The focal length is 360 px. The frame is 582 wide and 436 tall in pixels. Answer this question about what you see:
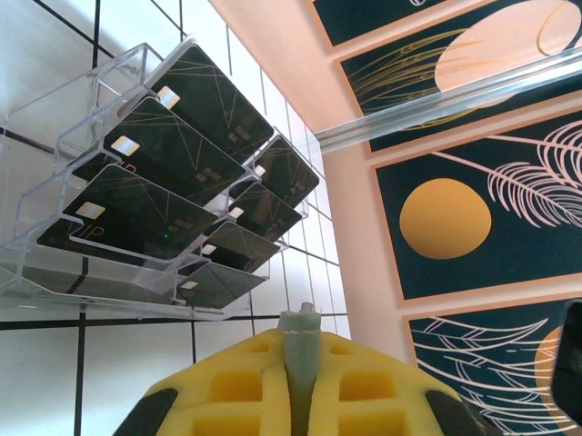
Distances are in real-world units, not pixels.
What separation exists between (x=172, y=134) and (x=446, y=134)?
0.77m

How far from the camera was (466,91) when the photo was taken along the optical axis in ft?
2.60

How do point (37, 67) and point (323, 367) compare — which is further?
point (37, 67)

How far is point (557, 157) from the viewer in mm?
714

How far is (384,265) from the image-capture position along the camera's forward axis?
0.79 meters

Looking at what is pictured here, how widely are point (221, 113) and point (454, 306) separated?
68.0 cm

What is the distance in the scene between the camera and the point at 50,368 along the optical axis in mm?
184

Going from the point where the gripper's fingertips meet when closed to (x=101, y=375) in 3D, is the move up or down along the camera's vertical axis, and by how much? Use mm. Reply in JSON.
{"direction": "down", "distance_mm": 57}

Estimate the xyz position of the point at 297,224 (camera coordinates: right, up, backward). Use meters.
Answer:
(0.014, -0.008, -0.588)

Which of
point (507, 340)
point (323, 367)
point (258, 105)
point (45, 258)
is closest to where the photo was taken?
point (323, 367)

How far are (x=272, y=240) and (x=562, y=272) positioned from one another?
63.5cm

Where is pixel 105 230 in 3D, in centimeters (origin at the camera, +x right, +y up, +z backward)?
(-9.5, -0.5, -18.5)

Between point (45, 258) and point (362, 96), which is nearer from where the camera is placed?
point (45, 258)

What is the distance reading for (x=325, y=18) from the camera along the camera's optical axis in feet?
1.87

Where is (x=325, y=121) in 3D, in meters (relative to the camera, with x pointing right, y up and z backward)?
(0.084, 0.233, -0.848)

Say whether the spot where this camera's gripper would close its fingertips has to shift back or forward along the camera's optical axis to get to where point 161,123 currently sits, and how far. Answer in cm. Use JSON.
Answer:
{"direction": "forward", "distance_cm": 7.8}

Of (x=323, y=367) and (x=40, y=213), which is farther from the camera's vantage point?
(x=40, y=213)

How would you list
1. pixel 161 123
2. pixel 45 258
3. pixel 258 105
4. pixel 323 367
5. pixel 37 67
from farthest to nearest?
pixel 258 105
pixel 37 67
pixel 45 258
pixel 161 123
pixel 323 367

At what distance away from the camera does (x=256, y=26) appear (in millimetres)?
558

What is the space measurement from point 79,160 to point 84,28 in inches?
6.37

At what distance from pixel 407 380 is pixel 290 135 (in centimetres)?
62.0

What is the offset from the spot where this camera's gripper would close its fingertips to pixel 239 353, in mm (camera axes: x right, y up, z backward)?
(-12, 5, 16)

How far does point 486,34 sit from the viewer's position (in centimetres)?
65.3

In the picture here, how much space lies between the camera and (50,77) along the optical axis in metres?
0.22

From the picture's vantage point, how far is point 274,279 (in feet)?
1.49

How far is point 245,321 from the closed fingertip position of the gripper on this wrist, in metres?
0.29

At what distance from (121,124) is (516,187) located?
0.79 m
